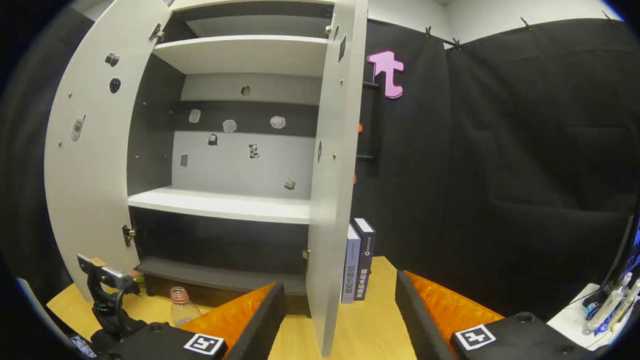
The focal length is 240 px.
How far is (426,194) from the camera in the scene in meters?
1.084

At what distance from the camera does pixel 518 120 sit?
697mm

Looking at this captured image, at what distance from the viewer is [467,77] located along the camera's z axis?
36.70 inches

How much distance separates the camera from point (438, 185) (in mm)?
1088

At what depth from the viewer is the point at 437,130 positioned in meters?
1.063

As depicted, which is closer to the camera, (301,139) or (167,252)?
(167,252)

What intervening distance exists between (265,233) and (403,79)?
1031mm

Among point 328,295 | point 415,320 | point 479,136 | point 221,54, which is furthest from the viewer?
point 479,136

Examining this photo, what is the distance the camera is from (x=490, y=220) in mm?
828

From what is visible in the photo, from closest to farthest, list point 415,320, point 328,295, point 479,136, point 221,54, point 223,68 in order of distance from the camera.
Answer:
point 415,320 < point 328,295 < point 221,54 < point 223,68 < point 479,136

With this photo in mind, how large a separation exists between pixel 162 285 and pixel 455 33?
2.441 m

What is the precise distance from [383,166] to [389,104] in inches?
13.36

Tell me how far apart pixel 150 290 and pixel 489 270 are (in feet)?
4.452

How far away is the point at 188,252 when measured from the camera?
0.638 meters

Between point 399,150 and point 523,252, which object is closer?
point 523,252

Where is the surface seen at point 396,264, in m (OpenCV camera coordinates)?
(0.399, 0.510, 1.113)

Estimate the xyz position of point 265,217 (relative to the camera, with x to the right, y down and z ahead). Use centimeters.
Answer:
(-11.9, 9.2, 49.4)

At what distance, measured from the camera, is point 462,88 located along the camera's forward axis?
0.977 meters

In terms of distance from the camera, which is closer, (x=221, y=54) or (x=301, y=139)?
(x=221, y=54)

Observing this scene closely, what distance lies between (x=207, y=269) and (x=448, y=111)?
1329mm

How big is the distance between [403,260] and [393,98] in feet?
3.093

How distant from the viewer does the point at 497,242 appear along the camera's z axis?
0.774m

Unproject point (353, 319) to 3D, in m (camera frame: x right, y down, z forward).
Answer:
(0.097, 0.498, 0.608)
